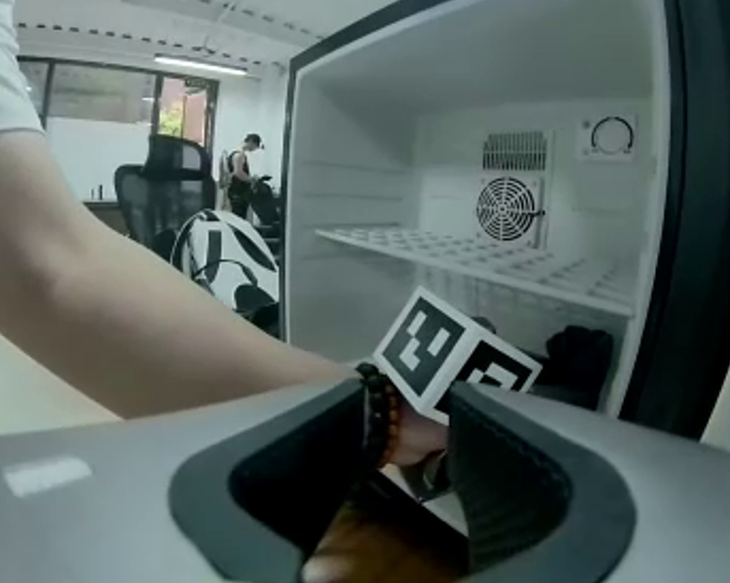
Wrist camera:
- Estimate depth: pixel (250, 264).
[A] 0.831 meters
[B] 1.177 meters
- [B]
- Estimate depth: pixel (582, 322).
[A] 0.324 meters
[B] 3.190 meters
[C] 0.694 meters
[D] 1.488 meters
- [A]
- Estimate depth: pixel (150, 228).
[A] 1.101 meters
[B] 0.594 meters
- [A]
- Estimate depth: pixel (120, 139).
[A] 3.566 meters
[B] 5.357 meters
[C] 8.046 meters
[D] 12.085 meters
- [A]
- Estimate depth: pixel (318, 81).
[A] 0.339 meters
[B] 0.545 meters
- [A]
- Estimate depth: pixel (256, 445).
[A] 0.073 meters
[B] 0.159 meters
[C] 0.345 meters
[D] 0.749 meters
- [A]
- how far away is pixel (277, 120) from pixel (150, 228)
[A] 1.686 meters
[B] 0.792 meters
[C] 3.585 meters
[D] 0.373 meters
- [C]
